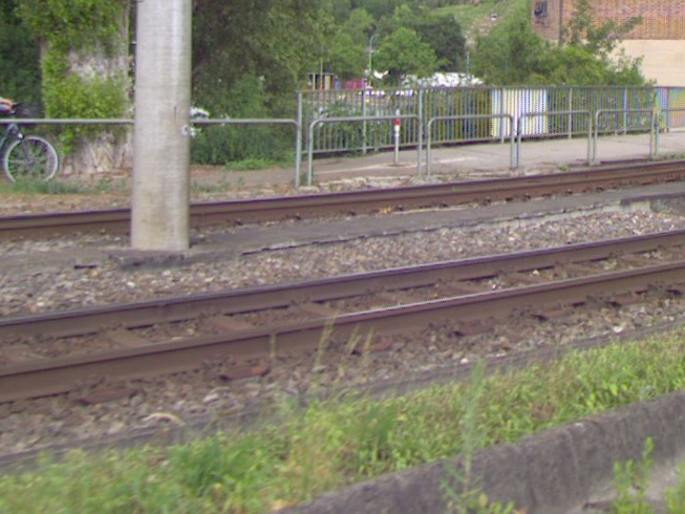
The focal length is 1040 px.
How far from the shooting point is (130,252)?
7967mm

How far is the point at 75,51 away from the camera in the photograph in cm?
1548

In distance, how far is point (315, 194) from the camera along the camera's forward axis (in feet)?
41.9

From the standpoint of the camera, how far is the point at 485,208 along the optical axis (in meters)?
10.4

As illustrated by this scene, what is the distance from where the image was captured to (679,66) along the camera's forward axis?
43.6 metres

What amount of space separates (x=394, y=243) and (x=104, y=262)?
101 inches

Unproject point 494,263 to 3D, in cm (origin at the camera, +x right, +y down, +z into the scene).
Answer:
(122, 6, 832)

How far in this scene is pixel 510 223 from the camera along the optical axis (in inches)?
407

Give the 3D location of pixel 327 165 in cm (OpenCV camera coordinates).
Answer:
(-22, -145, 1718)

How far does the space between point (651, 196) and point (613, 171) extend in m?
3.80

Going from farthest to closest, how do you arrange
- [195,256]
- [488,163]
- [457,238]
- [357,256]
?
[488,163], [457,238], [357,256], [195,256]

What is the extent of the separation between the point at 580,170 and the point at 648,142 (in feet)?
23.2

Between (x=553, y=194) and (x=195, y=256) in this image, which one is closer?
(x=195, y=256)

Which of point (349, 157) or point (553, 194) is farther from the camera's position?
point (349, 157)

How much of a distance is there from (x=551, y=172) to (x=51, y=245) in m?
8.84

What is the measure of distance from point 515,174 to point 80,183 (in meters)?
5.93

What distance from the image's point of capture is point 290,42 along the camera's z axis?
31.7m

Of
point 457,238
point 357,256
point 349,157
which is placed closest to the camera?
point 357,256

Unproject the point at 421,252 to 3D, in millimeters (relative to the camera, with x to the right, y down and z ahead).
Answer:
(683, -42, 8903)

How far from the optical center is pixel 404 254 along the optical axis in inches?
348

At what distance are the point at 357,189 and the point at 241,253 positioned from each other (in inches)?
189

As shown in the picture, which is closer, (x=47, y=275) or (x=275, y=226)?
(x=47, y=275)

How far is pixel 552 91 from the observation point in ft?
74.2
